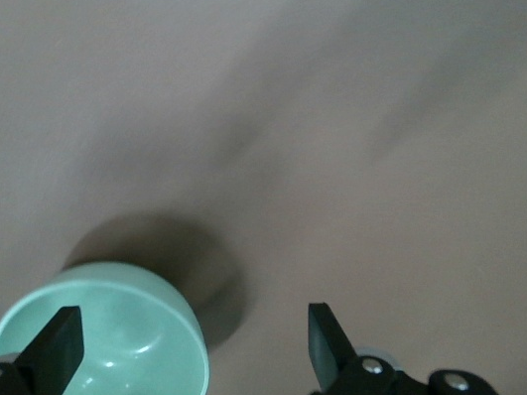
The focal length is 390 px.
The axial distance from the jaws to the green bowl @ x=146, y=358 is 3.9 inches.
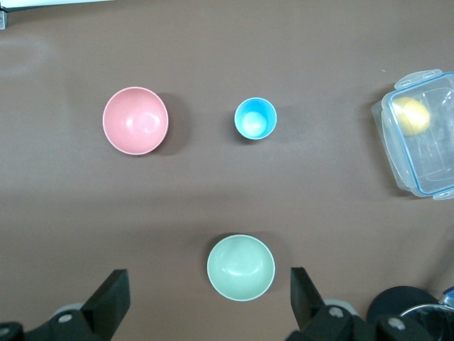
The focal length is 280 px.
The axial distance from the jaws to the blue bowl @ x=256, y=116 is 16.1 inches.
